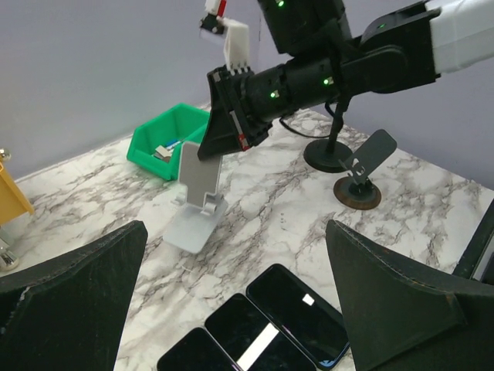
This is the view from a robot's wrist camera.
On the horizontal axis of the image, the gripper is positioned relative to the pale grey plastic stand at (189, 231) on the right.
In camera directions, the pale grey plastic stand at (189, 231) must be moved to the dark phone at (196, 352) by 0.02 meters to the right, 0.14 meters down and 0.08 meters back.
